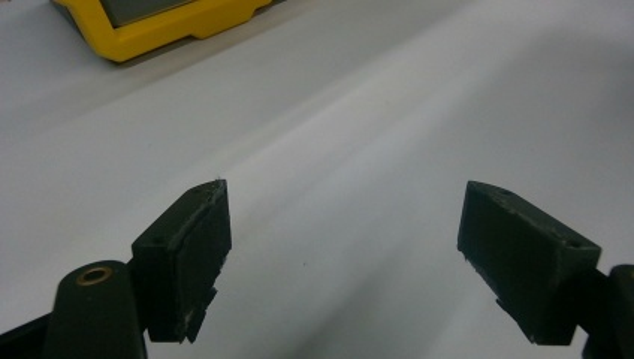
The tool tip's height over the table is 7 cm.
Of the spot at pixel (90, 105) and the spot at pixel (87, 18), the spot at pixel (90, 105) is lower.
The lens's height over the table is 17 cm.
